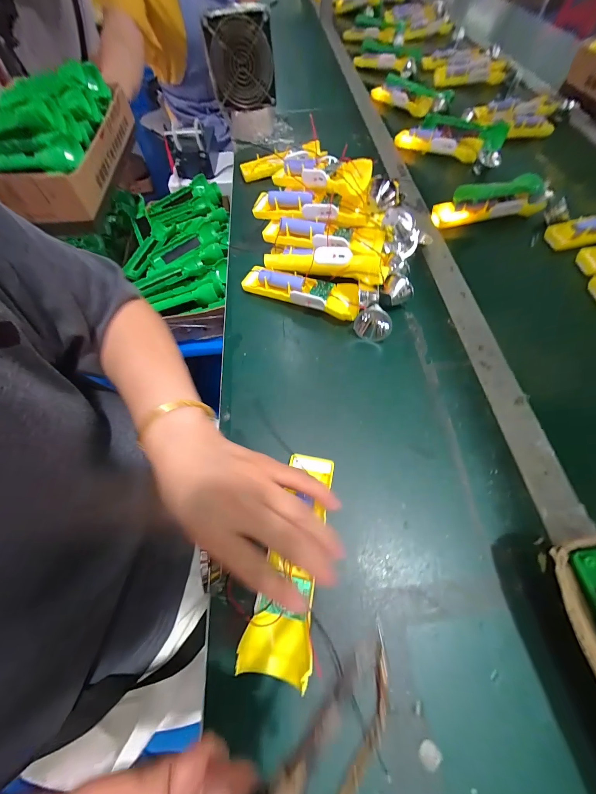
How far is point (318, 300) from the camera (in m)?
0.360
